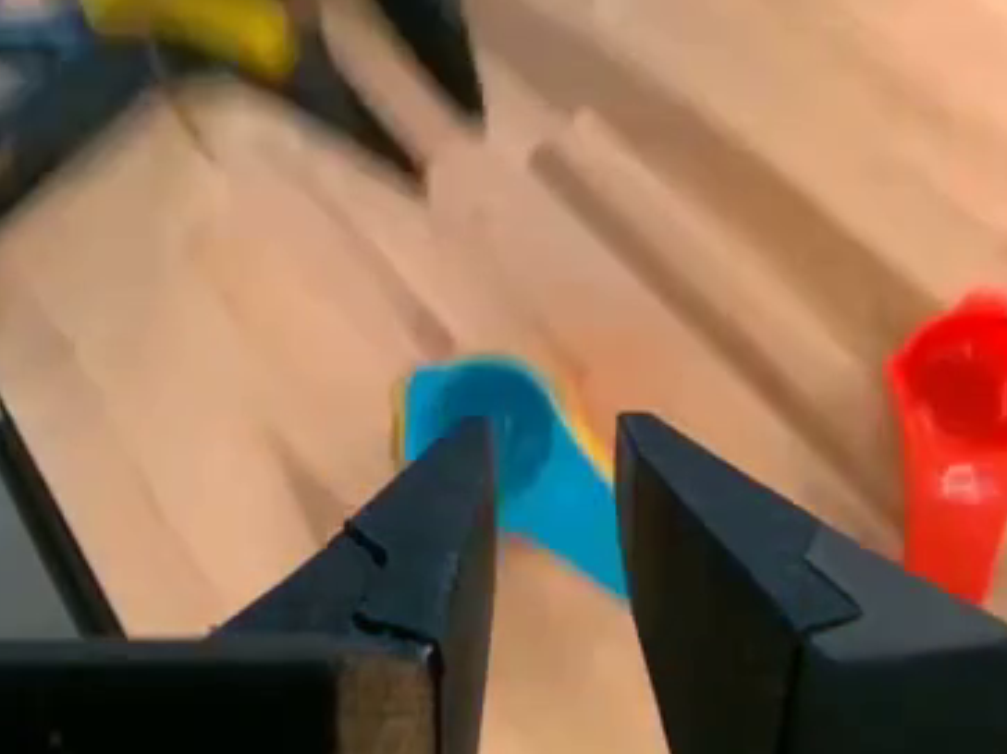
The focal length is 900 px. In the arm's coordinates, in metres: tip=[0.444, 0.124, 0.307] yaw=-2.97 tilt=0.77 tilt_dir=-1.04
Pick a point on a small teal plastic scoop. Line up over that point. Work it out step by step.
Small teal plastic scoop: pixel (556, 497)
Where the gripper would land: (740, 575)
Error right in the picture ≈ -0.064 m
Error up in the picture ≈ 0.028 m
Picture right, in the arm's axes = (cos(yaw), sin(yaw)) = (cos(-2.97), sin(-2.97)) = (-0.985, -0.171)
Picture up, in the arm's axes = (-sin(yaw), cos(yaw)) = (0.171, -0.985)
Move = error right × picture right + error up × picture up = -0.064 × (-0.985, -0.171) + 0.028 × (0.171, -0.985) = (0.068, -0.017) m
Goal = tip + move = (0.444, 0.124) + (0.068, -0.017) = (0.512, 0.107) m
Length of the move = √(0.068² + (-0.017)²) = 0.070 m
Lined up before the move (within 0.02 m)? 0.070 ≥ 0.02, so no
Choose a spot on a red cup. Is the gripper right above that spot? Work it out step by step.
Red cup: pixel (975, 381)
Where the gripper would land: (740, 575)
Error right in the picture ≈ 0.103 m
Error up in the picture ≈ 0.074 m
Picture right, in the arm's axes = (cos(yaw), sin(yaw)) = (cos(-2.97), sin(-2.97)) = (-0.985, -0.171)
Picture up, in the arm's axes = (-sin(yaw), cos(yaw)) = (0.171, -0.985)
Move = error right × picture right + error up × picture up = 0.103 × (-0.985, -0.171) + 0.074 × (0.171, -0.985) = (-0.089, -0.091) m
Goal = tip + move = (0.444, 0.124) + (-0.089, -0.091) = (0.355, 0.033) m
Length of the move = √((-0.089)² + (-0.091)²) = 0.127 m
Lined up (within 0.02 m)? 0.127 ≥ 0.02, so no
